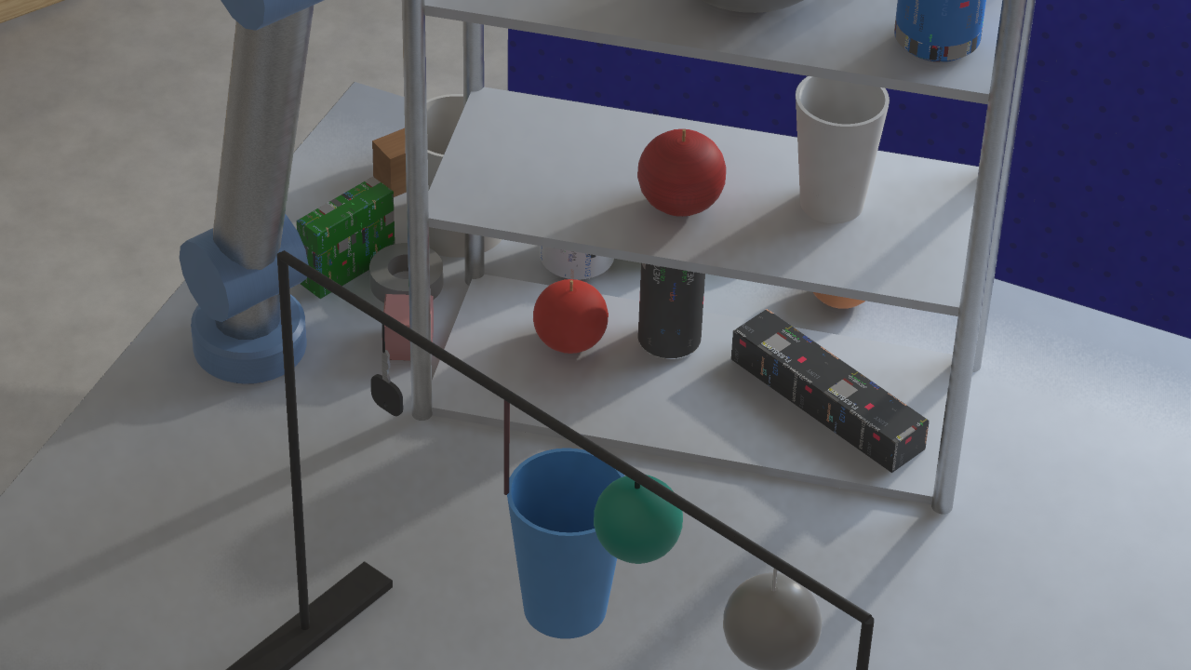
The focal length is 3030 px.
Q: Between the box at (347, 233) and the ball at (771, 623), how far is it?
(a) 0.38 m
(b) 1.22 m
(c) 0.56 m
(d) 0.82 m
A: (d)
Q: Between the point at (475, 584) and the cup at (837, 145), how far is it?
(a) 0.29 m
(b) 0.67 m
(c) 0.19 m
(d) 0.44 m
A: (d)
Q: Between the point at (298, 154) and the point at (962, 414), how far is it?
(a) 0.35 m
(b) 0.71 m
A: (b)
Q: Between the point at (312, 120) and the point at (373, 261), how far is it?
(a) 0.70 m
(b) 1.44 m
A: (b)
